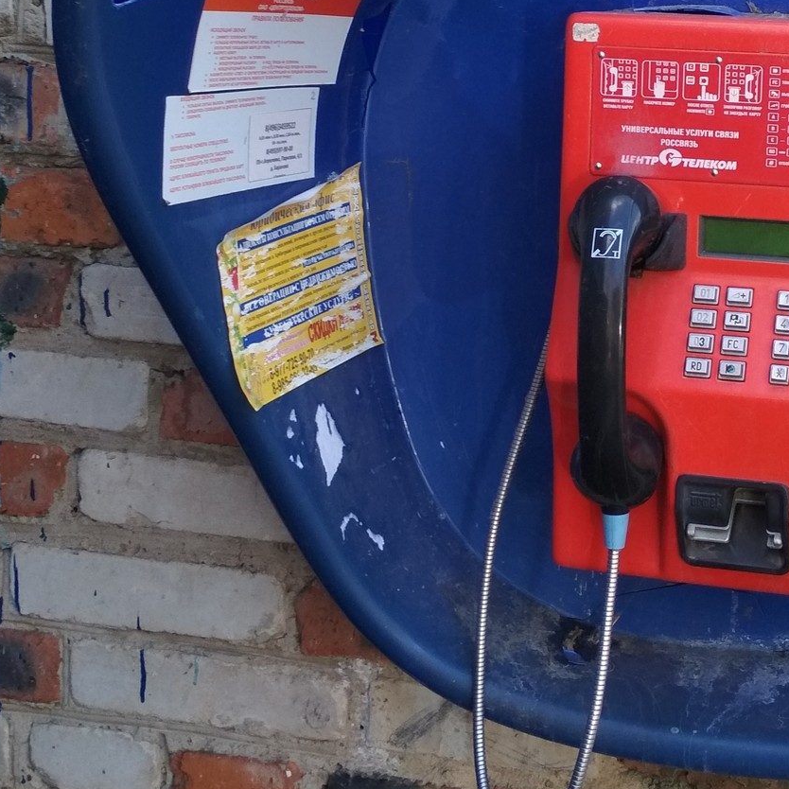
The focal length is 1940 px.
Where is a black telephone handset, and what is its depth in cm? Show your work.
Pixel: (604, 289)
Edge pixels: (612, 176), (612, 511)
Span in the image = 511 − 176 = 335 px
True span ≈ 20.9 cm
Distance = focal length × true span / span in the image = 1940 × 20.9 / 335 = 121.0 cm
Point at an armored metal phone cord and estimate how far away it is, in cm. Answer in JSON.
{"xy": [477, 662], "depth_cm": 133.4}
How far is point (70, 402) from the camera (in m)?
1.561
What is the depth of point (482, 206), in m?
1.380
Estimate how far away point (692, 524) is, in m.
1.233
